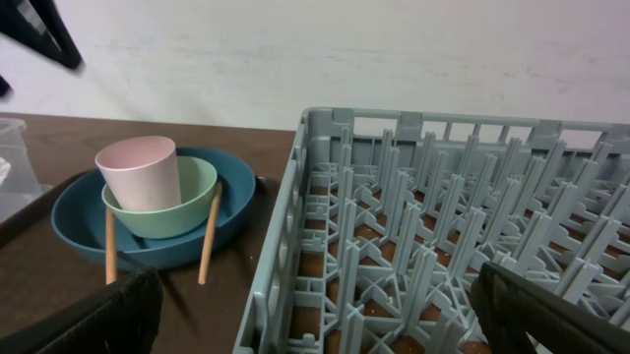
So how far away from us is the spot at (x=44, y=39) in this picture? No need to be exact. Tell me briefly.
Looking through the camera, the spot at (x=44, y=39) is about 8 inches away.
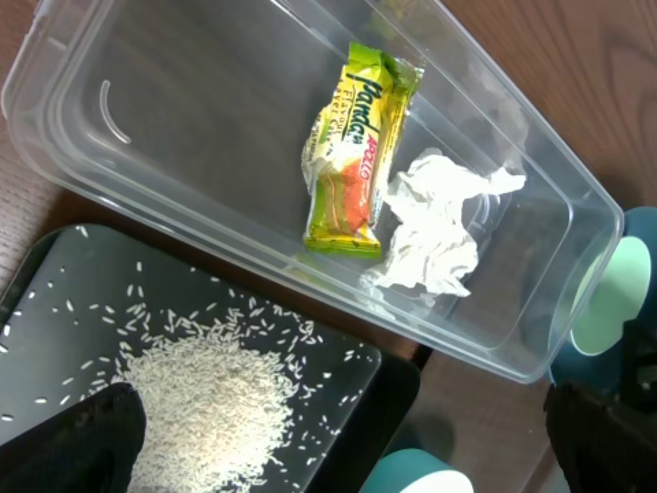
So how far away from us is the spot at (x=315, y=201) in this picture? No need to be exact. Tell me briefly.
Looking through the camera, the spot at (x=315, y=201) is about 10 inches away.
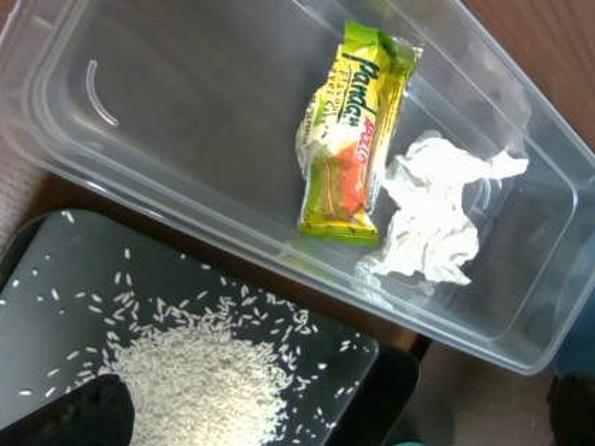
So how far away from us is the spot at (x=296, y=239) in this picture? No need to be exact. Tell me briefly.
Looking through the camera, the spot at (x=296, y=239) is about 12 inches away.
